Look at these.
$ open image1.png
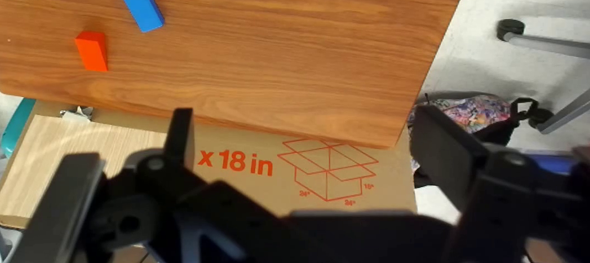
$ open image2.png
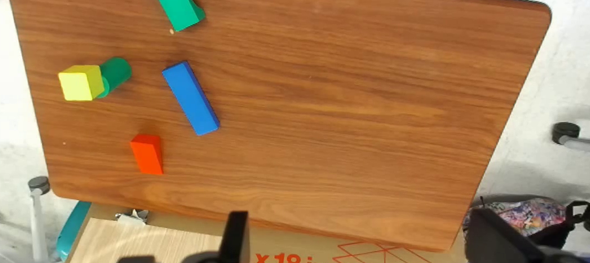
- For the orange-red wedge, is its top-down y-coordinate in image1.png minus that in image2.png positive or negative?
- Negative
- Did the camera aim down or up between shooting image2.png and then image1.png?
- Down
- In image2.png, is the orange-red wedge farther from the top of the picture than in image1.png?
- Yes
